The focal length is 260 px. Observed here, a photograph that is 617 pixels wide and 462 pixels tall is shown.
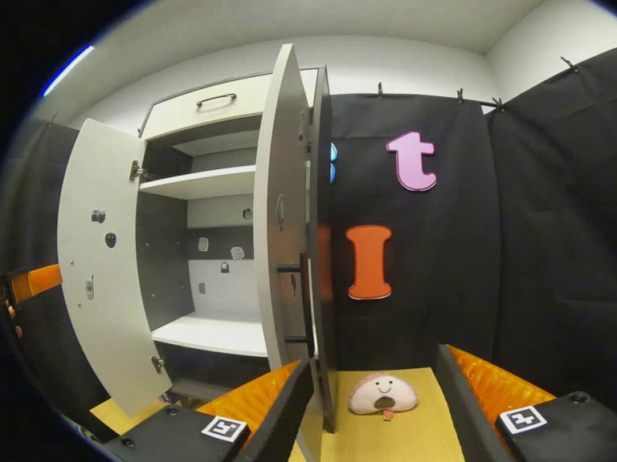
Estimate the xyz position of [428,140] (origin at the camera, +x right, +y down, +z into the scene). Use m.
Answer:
(0.441, -0.411, 0.864)

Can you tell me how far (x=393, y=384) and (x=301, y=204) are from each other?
60.5 cm

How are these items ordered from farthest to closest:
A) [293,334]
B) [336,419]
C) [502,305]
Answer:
[502,305], [336,419], [293,334]

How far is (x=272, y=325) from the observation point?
253 millimetres

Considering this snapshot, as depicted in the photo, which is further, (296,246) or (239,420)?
(296,246)

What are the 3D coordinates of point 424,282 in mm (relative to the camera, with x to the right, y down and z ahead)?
(406, 207, 824)

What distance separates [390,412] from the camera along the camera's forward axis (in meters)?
0.54

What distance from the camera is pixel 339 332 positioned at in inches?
34.46

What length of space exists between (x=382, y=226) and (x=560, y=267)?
64.5 cm

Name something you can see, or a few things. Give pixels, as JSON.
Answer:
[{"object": "light wooden floor", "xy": [377, 455]}]

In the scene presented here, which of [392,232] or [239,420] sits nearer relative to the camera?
[239,420]

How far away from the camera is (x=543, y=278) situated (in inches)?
22.45

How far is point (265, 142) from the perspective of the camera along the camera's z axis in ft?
0.86

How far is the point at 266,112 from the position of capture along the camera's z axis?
265 millimetres

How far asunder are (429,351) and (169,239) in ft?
3.32

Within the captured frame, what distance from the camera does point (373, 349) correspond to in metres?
0.84

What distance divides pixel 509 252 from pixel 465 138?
1.797 ft

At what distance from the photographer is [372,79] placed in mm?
972
